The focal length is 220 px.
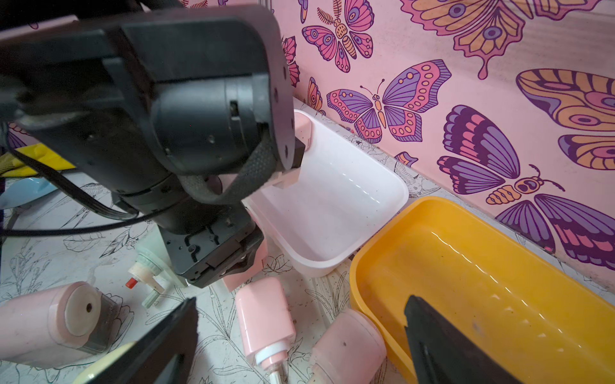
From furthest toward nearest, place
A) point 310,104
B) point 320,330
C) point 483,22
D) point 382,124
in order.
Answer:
1. point 310,104
2. point 382,124
3. point 483,22
4. point 320,330

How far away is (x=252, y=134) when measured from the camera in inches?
3.60

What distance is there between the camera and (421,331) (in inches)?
3.35

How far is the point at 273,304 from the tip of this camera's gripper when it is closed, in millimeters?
159

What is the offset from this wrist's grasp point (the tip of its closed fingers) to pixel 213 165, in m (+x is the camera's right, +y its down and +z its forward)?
(-0.042, -0.061, 0.006)

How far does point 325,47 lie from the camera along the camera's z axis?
61.8 cm

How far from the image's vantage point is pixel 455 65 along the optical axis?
41.4 centimetres

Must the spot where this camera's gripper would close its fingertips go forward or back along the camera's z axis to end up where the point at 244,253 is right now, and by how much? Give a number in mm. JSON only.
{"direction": "forward", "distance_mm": 89}

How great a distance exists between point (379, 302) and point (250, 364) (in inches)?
7.40

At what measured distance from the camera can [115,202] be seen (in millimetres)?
134

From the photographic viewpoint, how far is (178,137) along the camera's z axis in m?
0.09

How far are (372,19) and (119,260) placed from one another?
663 mm

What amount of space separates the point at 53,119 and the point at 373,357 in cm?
27.0

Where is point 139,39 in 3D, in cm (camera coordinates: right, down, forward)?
(-6.0, -5.1, 7.9)

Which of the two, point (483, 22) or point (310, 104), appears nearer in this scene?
point (483, 22)

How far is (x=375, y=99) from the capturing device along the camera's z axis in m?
0.56

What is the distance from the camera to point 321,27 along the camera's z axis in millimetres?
602

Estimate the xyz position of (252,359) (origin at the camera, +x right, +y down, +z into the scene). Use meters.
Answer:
(-0.050, 0.162, 0.220)

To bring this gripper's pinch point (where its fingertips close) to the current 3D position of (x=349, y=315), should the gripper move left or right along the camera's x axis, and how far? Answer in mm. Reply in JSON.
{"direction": "right", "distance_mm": 49}

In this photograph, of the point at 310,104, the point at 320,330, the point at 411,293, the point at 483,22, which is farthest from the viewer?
the point at 310,104

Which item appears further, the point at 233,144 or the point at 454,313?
the point at 454,313

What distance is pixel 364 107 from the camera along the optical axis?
1.963 feet

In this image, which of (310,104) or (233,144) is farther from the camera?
(310,104)

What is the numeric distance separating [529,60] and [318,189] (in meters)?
0.40

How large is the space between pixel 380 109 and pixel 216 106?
1.829ft

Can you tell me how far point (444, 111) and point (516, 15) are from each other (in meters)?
0.16

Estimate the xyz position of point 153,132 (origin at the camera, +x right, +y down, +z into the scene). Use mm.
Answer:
(-64, -22, 93)
